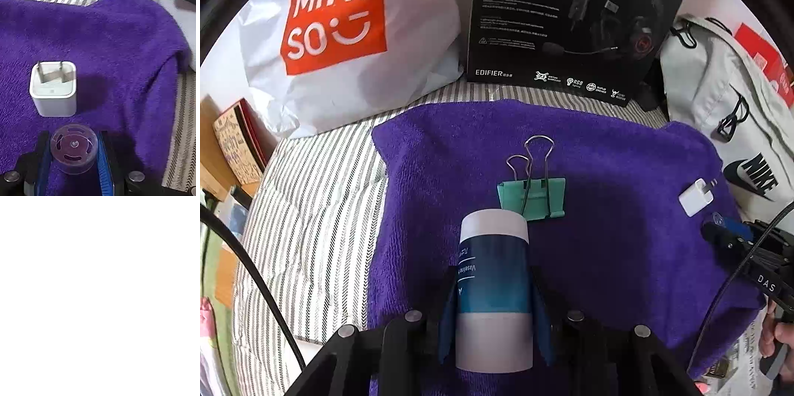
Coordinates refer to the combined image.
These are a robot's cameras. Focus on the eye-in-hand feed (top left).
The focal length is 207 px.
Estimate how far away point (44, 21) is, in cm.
16.1
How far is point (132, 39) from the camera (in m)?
0.142
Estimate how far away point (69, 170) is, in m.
0.111
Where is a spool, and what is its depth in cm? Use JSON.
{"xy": [74, 148], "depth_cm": 10.9}
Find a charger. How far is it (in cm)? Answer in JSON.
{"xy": [53, 90], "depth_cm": 12.0}
